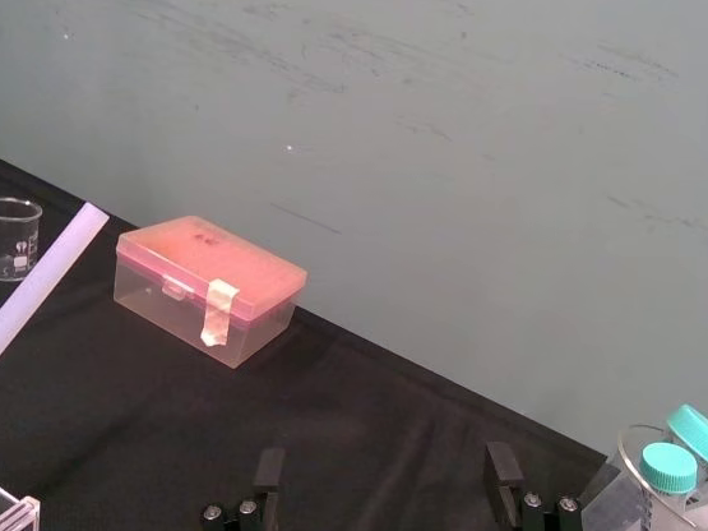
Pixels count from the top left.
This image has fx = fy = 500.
The direct distance between the surface at x=323, y=52 and the surface at x=286, y=277 works out to three hundred ninety-one millimetres.
Seen from the camera, the surface at x=342, y=86 lies further off than the surface at x=172, y=403 by about three hundred fifty-five millimetres.
Checking the surface at x=140, y=97 against the surface at x=286, y=277, the farther from the camera turns out to be the surface at x=140, y=97.
The range from the camera to the surface at x=352, y=26 is six hundred twenty-nine millimetres.
The range from the camera to the surface at x=323, y=52 is six hundred fifty-two millimetres.
The surface at x=355, y=314 has a depth from the camera of seven hundred fifty-one millimetres.
The surface at x=172, y=403 and the surface at x=355, y=314 are four hundred sixty-four millimetres apart.
